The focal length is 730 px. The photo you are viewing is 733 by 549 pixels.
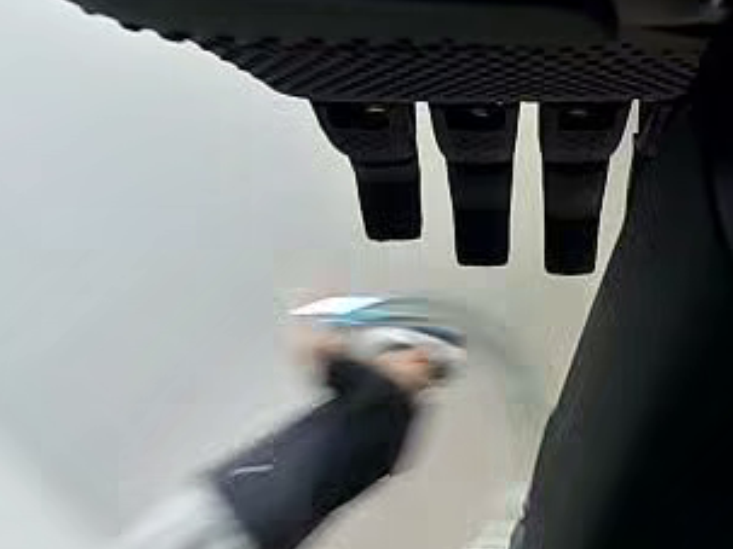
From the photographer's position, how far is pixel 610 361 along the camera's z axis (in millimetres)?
69

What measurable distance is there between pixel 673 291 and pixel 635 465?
18 millimetres

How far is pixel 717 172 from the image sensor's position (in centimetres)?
5.4

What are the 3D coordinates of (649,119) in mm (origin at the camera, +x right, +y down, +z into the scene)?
(37, -20, 91)

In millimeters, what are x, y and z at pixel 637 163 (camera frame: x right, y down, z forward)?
(31, -13, 81)

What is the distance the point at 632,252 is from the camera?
67mm

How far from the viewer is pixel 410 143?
16.1cm

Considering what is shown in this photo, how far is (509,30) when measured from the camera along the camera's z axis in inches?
2.69

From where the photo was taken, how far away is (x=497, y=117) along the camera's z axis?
13.9 centimetres

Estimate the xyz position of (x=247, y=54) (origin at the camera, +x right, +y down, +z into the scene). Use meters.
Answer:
(-0.013, -0.026, 0.090)

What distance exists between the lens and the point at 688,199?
5.8 centimetres

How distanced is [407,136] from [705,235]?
0.11m

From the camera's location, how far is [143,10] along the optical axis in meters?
0.07

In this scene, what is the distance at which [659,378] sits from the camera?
2.45 inches
